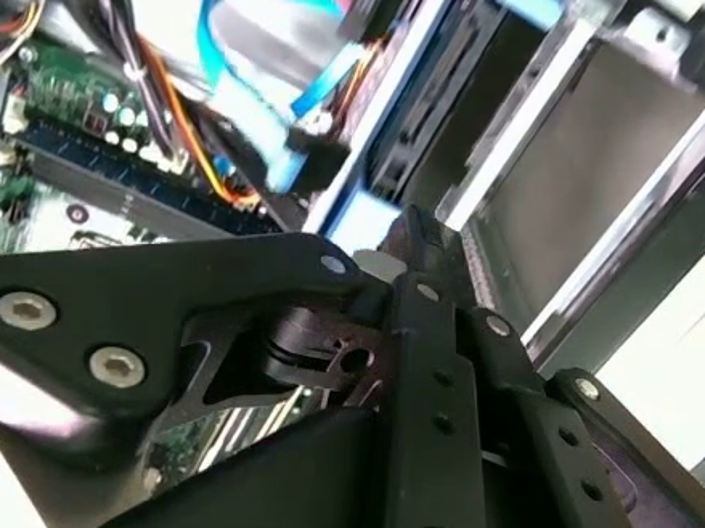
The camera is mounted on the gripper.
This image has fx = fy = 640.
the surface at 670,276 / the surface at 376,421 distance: 13.8 centimetres
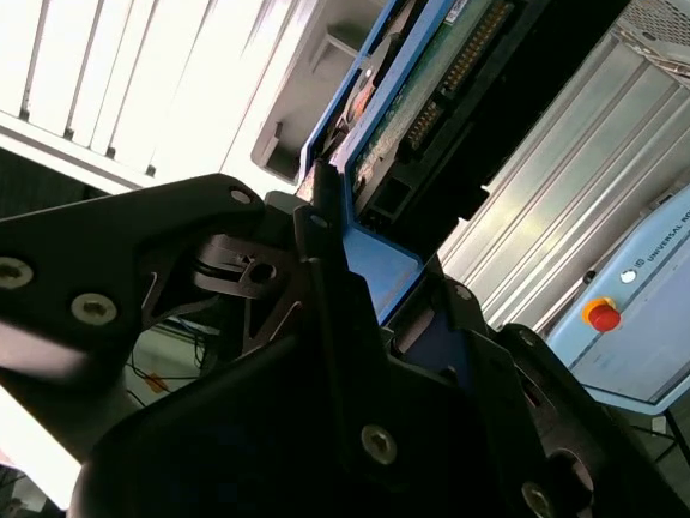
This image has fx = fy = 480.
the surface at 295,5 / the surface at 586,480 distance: 39.3 centimetres
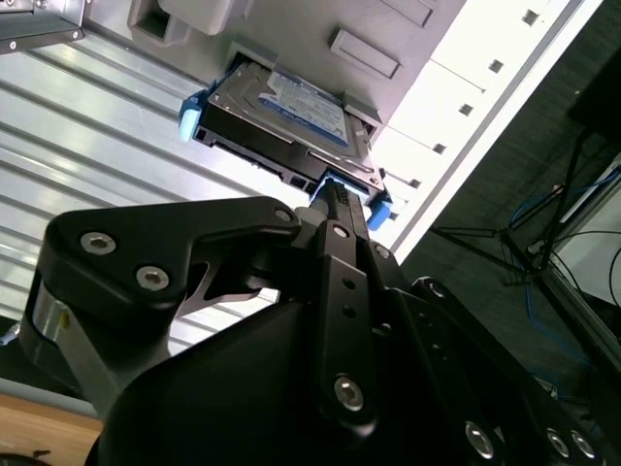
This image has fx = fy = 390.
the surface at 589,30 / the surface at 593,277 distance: 78.2 centimetres
